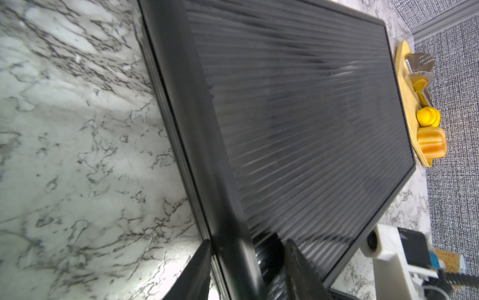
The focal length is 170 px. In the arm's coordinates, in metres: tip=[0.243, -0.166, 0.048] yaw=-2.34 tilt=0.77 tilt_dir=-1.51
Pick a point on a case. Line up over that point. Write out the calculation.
Case: at (298, 116)
Where the gripper would land: (242, 246)
Error right in the image ≈ 0.036 m
Error up in the image ≈ 0.072 m
Image right, in the arm's axes = (cos(yaw), sin(yaw)) = (cos(-2.34), sin(-2.34)) = (-0.696, -0.718)
Image up, in the arm's axes = (-sin(yaw), cos(yaw)) = (0.718, -0.696)
Move = error right × image right + error up × image up = 0.036 × (-0.696, -0.718) + 0.072 × (0.718, -0.696) = (0.027, -0.076) m
Target = tip + move = (0.243, -0.166) + (0.027, -0.076) = (0.270, -0.242) m
Distance to move = √(0.027² + (-0.076)²) = 0.081 m
Lined up to begin with (within 0.02 m)? 0.081 ≥ 0.02, so no
